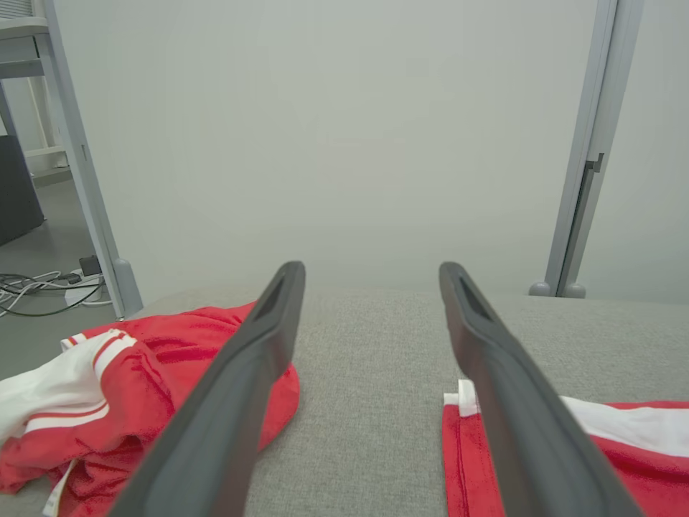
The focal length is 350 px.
Query: Say which is more distant from the camera: the spot at pixel column 669, row 345 or the spot at pixel column 167, row 161. Answer in JSON.
Result: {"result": "spot at pixel column 167, row 161"}
Query: Checking: how far is the spot at pixel column 485, row 253 from my camera right now (cm)? No need to be exact. Answer in JSON.
Result: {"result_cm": 69}
Query: How much farther from the viewer is the spot at pixel column 132, row 221 than the spot at pixel column 327, row 122 (cm)? No need to be exact. Answer in JSON.
Result: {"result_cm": 20}
Query: Range to the spot at pixel column 540, row 253 (cm)? No need to be exact. Answer in JSON.
Result: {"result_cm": 66}
